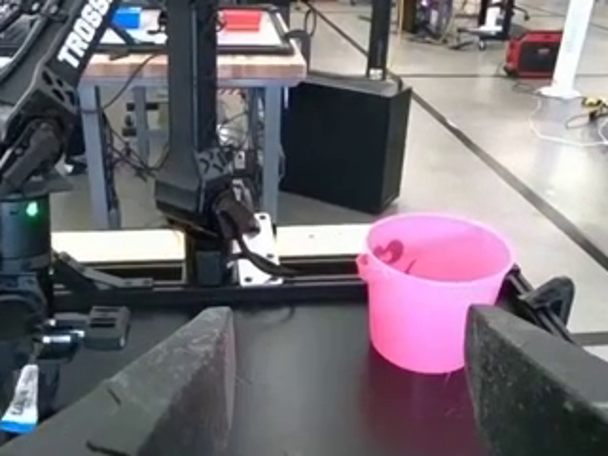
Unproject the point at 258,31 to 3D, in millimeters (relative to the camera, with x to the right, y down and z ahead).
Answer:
(-168, -722, 2267)

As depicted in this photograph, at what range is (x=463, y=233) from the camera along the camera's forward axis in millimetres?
658

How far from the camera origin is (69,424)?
0.06 m

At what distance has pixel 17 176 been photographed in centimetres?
43.5

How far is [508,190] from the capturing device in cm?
318.6

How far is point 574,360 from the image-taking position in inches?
3.34

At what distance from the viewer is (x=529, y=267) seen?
2.46m

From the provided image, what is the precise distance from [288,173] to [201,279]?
2.27m

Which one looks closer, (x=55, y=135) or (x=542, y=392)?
(x=542, y=392)

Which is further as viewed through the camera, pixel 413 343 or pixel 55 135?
pixel 413 343

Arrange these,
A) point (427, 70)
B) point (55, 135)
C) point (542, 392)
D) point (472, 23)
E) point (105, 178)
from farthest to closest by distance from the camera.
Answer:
1. point (472, 23)
2. point (427, 70)
3. point (105, 178)
4. point (55, 135)
5. point (542, 392)

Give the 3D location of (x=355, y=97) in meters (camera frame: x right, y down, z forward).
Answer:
(0.221, -0.569, 2.701)

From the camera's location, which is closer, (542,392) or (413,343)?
(542,392)

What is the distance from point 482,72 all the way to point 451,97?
805 mm

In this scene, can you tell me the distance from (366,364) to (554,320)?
0.716 feet

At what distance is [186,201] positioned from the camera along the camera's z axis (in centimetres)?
65.1

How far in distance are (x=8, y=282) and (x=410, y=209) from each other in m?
2.57

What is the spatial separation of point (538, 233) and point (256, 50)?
5.006 ft

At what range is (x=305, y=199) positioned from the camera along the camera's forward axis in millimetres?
2936

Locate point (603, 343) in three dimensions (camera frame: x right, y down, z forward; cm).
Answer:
(98.0, 37.9, 202.8)

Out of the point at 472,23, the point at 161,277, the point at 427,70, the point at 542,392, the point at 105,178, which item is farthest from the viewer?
the point at 472,23

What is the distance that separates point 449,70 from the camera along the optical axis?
526.1 cm

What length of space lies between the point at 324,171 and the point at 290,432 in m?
2.38
